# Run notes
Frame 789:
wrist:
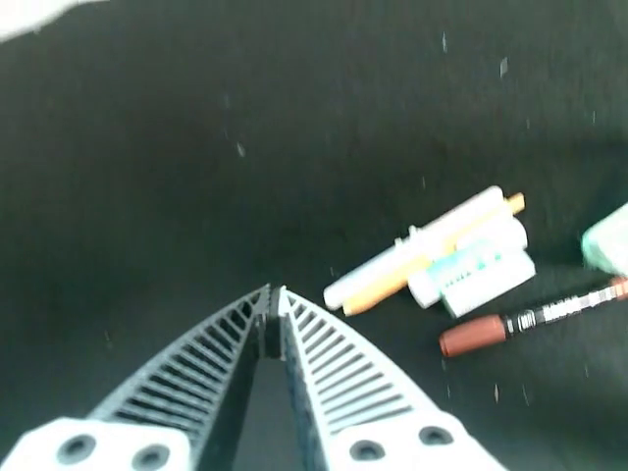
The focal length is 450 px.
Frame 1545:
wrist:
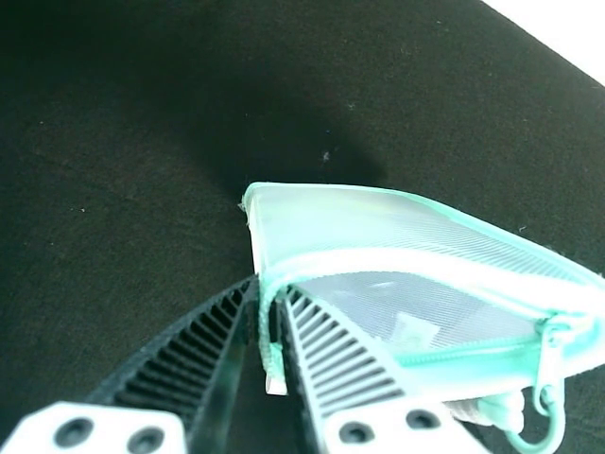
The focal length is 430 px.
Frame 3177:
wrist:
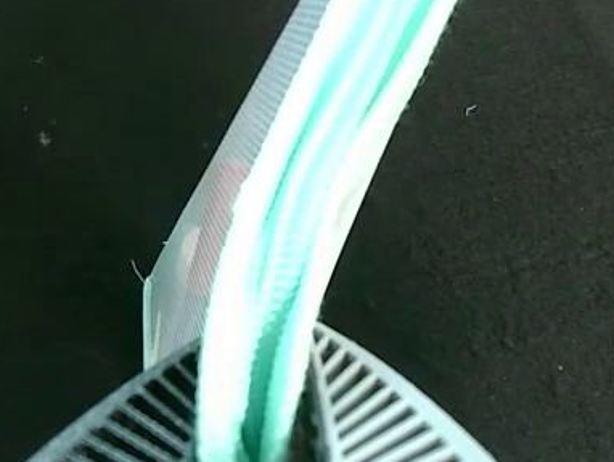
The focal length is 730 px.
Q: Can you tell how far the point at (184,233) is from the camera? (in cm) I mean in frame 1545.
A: 29.0 centimetres
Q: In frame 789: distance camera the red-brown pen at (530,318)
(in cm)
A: 28.6 centimetres
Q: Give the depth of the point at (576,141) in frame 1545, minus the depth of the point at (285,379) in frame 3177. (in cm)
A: 24.1 centimetres
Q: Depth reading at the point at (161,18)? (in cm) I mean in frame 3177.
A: 27.8 centimetres
